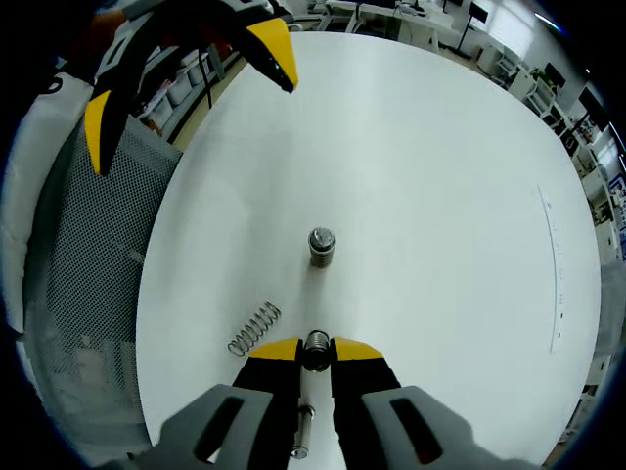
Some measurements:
In terms of depth, which comes first from the camera: the spot at column 475, row 149 or the spot at column 450, row 306?
Answer:
Closer: the spot at column 450, row 306
What's the camera depth reading for the spot at column 392, row 266 in cm?
Answer:
It's 16.4 cm away.
what depth is the spot at column 435, row 357 at
Give it in cm.
Answer:
I'd say 13.9 cm.
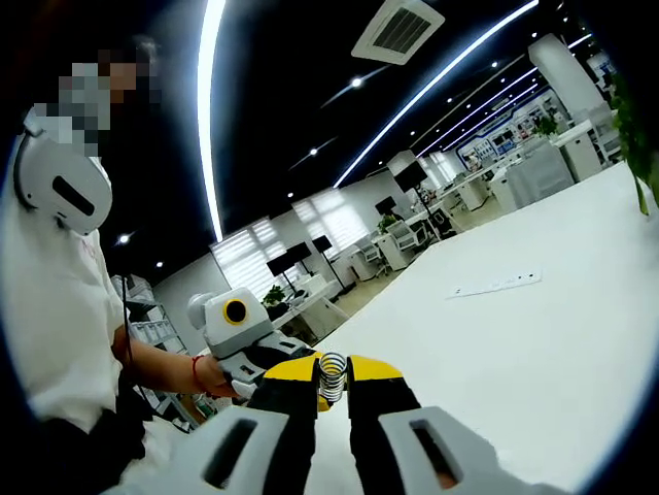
In terms of depth, which comes first from the camera: the spot at column 428, row 425 or the spot at column 464, row 160?
Answer:
Closer: the spot at column 428, row 425
What's the camera depth reading for the spot at column 214, row 282 in cm?
Answer:
It's 420.5 cm away.
what depth is the spot at column 353, row 258 at
Give it in cm.
Answer:
I'd say 506.6 cm.
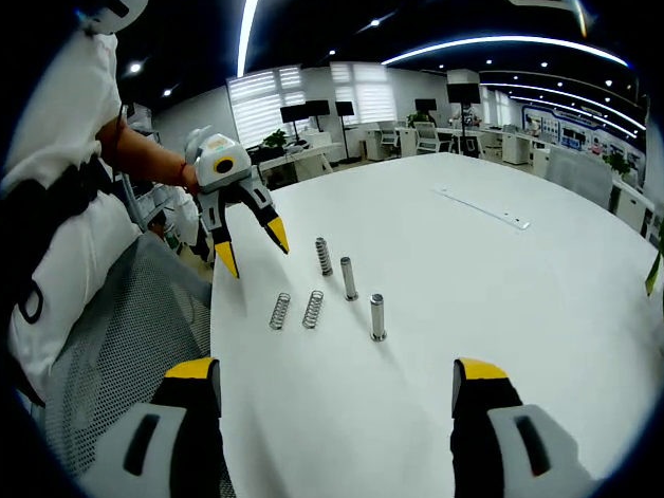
In terms of depth, which comes first from the camera: the spot at column 353, row 132 or the spot at column 377, row 287?
Answer:
Closer: the spot at column 377, row 287
What's the camera depth reading for the spot at column 401, row 385 in cm?
Answer:
It's 16.8 cm away.
what depth is the spot at column 351, row 382 at
Give it in cm.
Answer:
I'd say 18.2 cm.
